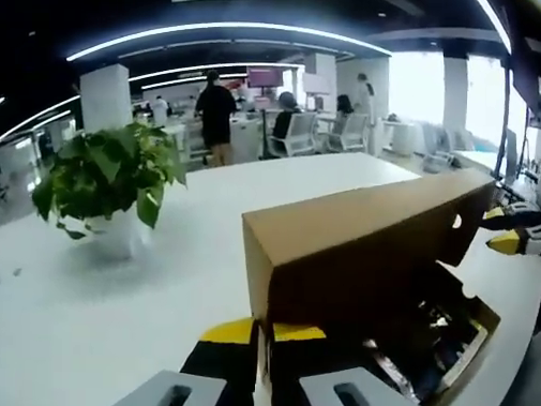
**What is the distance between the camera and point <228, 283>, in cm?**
38.5 centimeters

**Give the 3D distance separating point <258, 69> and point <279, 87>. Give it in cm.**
42.8 centimeters

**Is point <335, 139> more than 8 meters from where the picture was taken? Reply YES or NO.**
NO

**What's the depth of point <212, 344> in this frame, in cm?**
7.7 centimeters

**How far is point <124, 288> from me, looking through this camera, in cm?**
35.5 centimeters

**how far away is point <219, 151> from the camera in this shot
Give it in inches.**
108.9 inches

